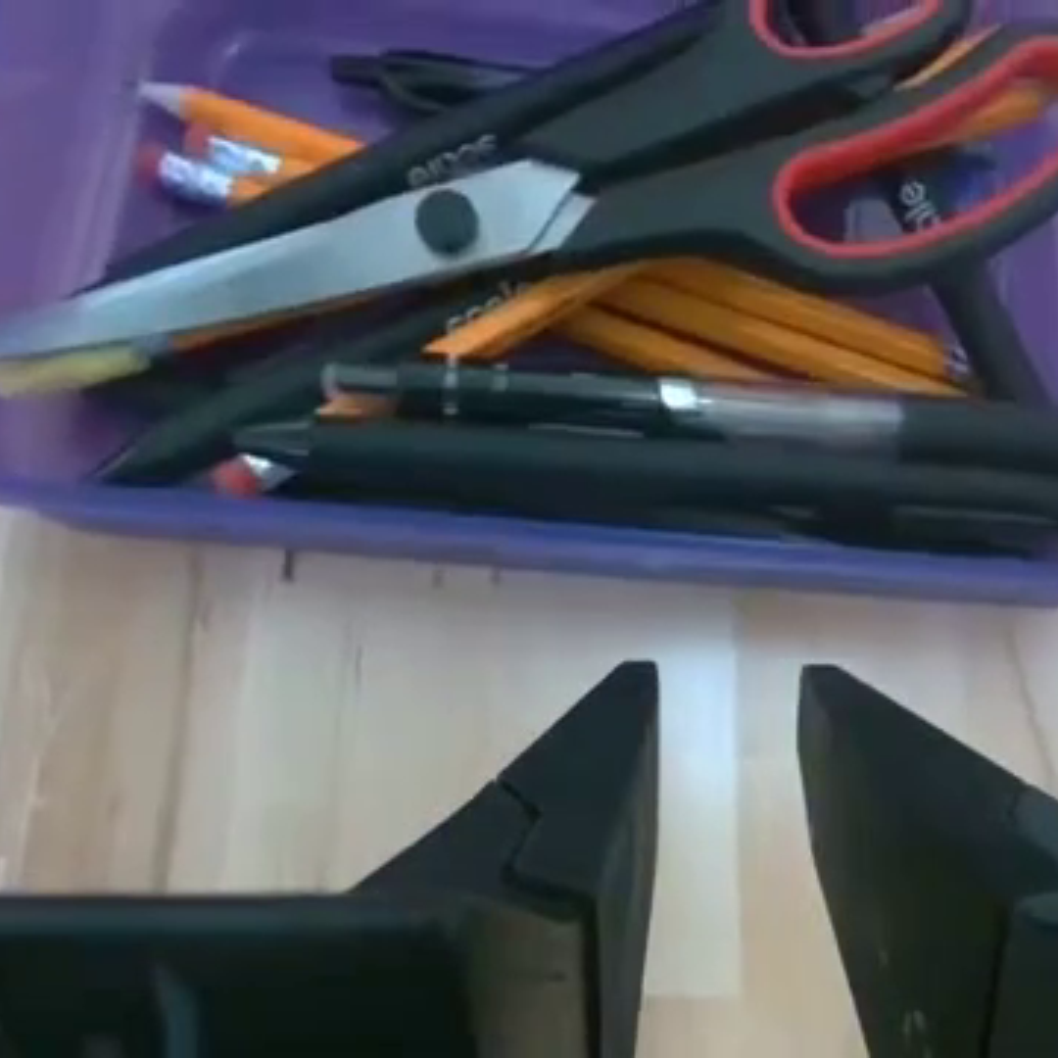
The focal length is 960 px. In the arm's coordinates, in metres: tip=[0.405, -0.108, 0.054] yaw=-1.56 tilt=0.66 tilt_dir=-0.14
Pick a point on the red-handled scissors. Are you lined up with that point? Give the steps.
Red-handled scissors: pixel (577, 163)
Where the gripper would land, going straight down: (659, 744)
Gap right in the picture ≈ -0.019 m
Gap up in the picture ≈ 0.092 m
Picture right, in the arm's axes = (cos(yaw), sin(yaw)) = (cos(-1.56), sin(-1.56)) = (0.011, -1.000)
Picture up, in the arm's axes = (-sin(yaw), cos(yaw)) = (1.000, 0.011)
Move = gap right × picture right + gap up × picture up = -0.019 × (0.011, -1.000) + 0.092 × (1.000, 0.011) = (0.092, 0.020) m
Target = tip + move = (0.405, -0.108) + (0.092, 0.020) = (0.497, -0.088) m
Distance to move = √(0.092² + 0.020²) = 0.094 m
Lined up (within 0.02 m)? 0.094 ≥ 0.02, so no
